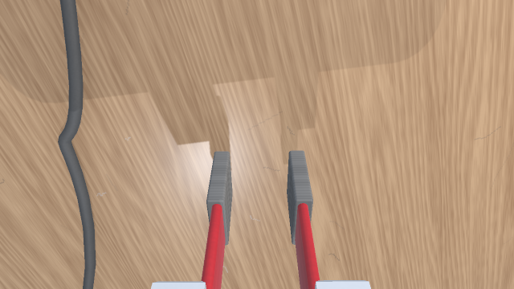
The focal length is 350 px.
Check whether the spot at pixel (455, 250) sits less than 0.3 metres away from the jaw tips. Yep
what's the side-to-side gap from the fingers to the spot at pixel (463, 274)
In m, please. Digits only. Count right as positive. 0.127
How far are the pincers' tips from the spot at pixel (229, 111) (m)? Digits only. 0.029
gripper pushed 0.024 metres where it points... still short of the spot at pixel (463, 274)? Nope
